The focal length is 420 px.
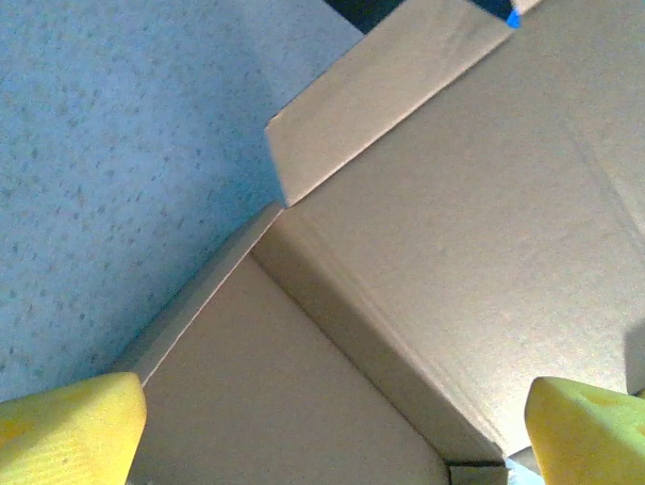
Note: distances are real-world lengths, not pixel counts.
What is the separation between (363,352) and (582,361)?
0.502ft

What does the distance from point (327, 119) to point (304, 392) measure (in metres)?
0.179

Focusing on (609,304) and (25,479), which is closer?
(25,479)

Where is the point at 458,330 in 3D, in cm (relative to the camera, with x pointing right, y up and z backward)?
(9.1, -5.9, -27.6)

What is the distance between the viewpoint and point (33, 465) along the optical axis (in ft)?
0.203

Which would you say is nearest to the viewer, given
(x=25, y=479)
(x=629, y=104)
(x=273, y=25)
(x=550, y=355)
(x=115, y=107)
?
(x=25, y=479)

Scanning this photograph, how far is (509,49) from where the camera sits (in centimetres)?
20.7

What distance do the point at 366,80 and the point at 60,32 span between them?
0.583ft

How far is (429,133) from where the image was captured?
0.223 meters

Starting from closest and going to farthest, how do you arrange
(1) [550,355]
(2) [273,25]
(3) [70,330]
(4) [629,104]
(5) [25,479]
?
(5) [25,479]
(3) [70,330]
(4) [629,104]
(1) [550,355]
(2) [273,25]

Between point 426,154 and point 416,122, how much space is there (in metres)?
0.018

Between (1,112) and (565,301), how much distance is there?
0.335 metres

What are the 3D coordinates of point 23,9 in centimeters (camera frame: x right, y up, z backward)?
(-16.2, 12.6, -22.6)

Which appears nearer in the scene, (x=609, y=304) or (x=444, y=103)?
(x=444, y=103)

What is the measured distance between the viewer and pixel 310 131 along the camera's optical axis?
0.229 metres

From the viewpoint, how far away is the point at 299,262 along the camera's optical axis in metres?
0.266

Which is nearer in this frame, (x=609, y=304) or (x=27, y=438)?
(x=27, y=438)

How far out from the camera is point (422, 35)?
8.24 inches

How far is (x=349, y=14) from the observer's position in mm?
524

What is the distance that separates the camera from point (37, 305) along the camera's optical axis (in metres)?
0.187

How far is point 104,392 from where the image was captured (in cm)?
8.0

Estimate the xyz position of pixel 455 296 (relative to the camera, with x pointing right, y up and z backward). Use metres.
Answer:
(0.085, -0.035, -0.265)

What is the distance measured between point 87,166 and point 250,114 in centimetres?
14.6
